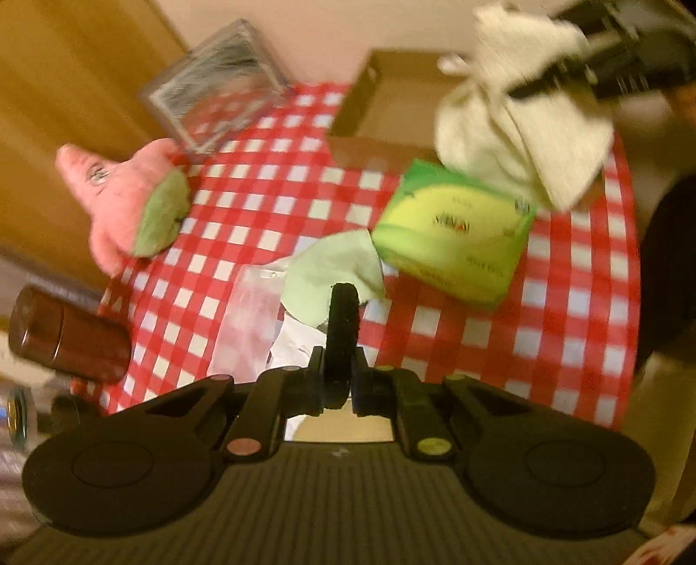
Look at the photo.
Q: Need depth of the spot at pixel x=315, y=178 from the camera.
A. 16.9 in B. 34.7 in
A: A.
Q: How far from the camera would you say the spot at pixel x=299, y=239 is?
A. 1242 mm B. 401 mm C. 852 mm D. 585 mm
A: B.
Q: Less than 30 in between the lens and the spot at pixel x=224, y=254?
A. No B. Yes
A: B.
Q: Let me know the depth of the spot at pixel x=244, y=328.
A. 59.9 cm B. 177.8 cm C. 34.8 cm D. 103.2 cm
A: C.
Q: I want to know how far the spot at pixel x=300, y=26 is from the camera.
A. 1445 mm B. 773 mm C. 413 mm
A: C.
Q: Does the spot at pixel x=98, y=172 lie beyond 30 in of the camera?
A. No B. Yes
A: A.
